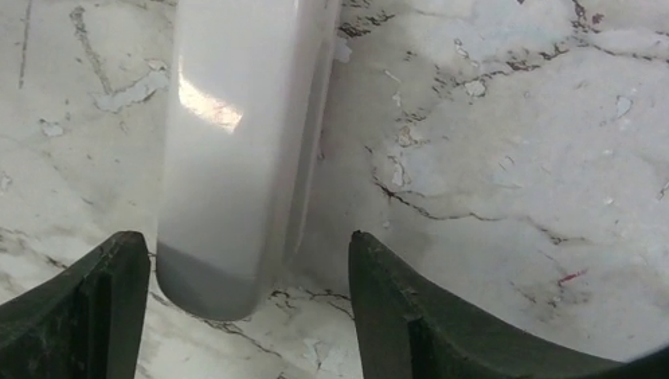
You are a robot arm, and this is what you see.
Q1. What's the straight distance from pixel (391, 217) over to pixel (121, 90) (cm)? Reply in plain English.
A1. Just about 8.7 centimeters.

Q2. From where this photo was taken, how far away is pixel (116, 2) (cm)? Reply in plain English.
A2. About 15.7 centimeters.

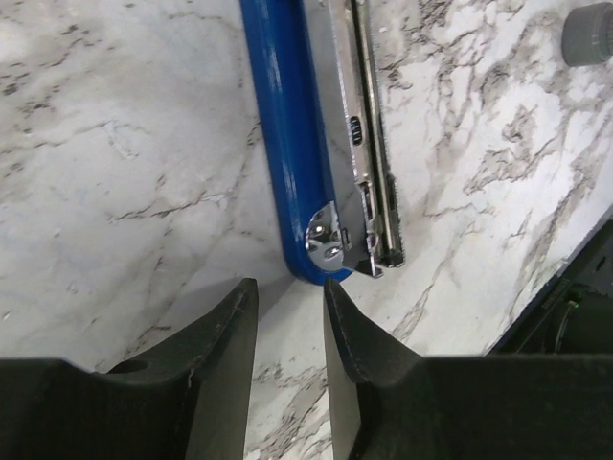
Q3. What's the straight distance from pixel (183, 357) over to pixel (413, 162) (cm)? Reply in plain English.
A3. Just about 14.4 centimeters.

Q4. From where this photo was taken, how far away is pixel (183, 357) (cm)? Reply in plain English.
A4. About 7.8 centimeters.

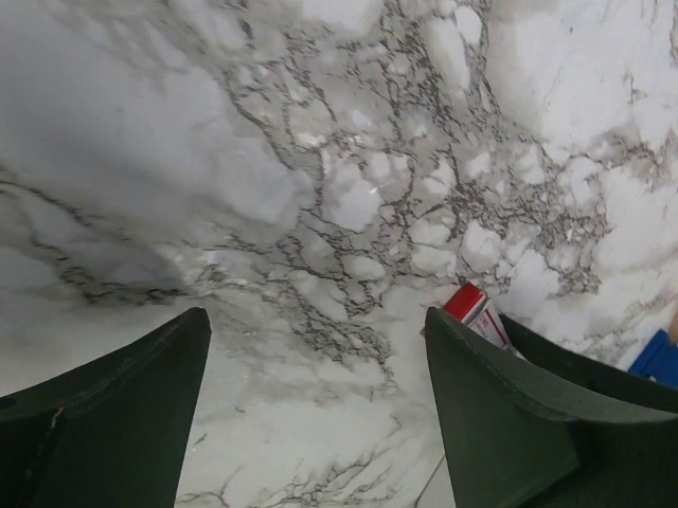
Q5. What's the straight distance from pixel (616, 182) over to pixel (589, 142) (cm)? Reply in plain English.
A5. Just about 5.4 centimeters.

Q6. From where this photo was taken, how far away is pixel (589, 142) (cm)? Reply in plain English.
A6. About 25.5 centimeters.

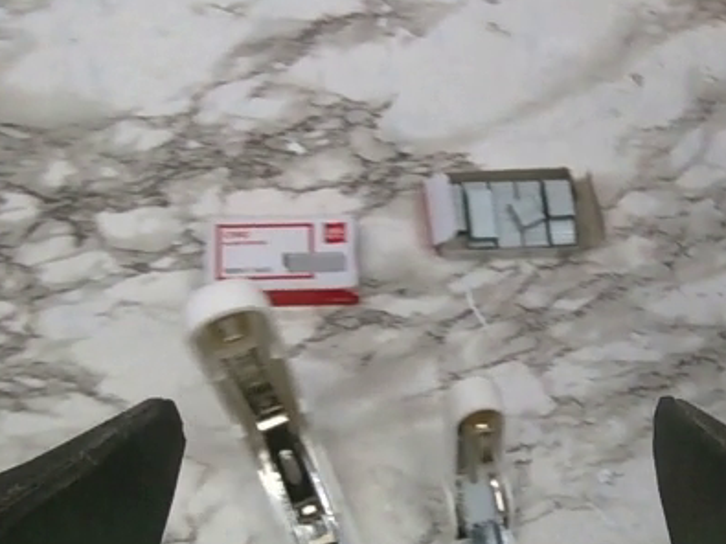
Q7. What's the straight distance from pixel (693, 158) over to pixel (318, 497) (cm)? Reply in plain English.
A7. Just about 25.7 centimeters.

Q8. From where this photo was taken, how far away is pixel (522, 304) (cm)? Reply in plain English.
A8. About 37.6 centimeters.

